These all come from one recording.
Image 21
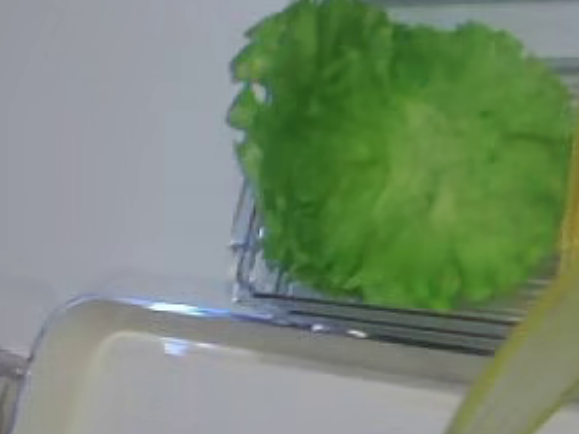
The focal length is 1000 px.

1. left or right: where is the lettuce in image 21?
Right
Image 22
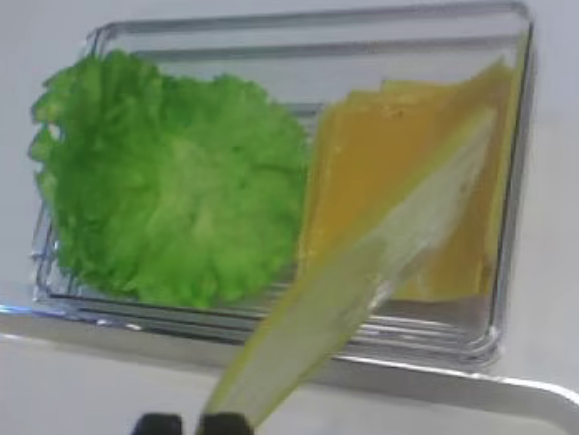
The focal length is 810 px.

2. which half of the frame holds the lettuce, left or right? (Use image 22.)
Left
